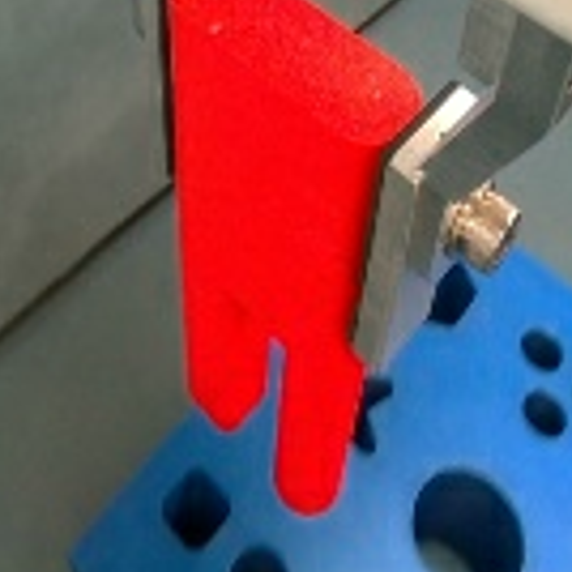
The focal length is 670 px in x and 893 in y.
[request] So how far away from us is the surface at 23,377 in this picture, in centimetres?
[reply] It's 33 centimetres away.
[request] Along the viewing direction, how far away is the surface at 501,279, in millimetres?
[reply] Roughly 324 millimetres.
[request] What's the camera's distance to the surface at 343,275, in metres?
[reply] Looks like 0.13 metres.
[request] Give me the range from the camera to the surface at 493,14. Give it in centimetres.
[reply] It's roughly 10 centimetres from the lens.
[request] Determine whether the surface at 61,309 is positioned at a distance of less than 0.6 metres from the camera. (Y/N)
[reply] Y
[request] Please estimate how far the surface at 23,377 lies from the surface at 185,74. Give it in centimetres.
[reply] About 24 centimetres.
